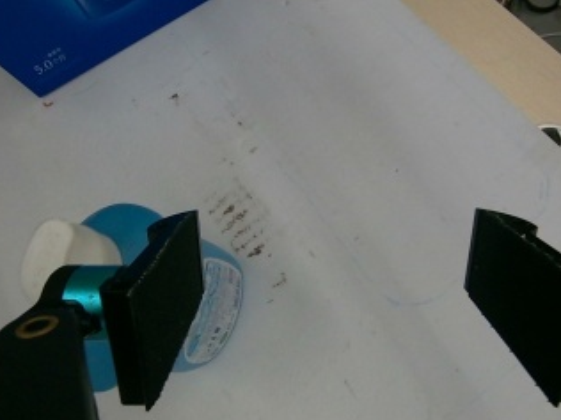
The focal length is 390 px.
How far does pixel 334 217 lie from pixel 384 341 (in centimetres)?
10.8

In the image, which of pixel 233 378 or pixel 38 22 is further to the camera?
pixel 38 22

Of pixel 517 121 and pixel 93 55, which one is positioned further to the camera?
pixel 93 55

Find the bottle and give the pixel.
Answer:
(201, 309)

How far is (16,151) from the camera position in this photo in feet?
1.291

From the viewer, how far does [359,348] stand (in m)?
0.299

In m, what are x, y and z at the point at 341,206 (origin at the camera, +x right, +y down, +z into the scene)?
(0.053, -0.003, 0.335)

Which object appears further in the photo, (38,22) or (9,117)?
(9,117)

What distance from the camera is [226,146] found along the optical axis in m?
0.366

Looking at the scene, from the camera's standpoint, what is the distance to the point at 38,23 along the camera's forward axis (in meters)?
0.346

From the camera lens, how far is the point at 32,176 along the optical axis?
38.3 cm

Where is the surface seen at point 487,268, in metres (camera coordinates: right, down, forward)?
(0.050, 0.014, 0.092)

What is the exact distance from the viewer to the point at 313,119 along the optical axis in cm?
36.3

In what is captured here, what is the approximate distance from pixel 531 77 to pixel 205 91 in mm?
325

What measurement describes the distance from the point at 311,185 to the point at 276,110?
8.4 centimetres

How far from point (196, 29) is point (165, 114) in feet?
0.343

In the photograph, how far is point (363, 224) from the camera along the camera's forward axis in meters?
0.328

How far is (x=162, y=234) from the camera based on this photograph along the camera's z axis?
86 millimetres
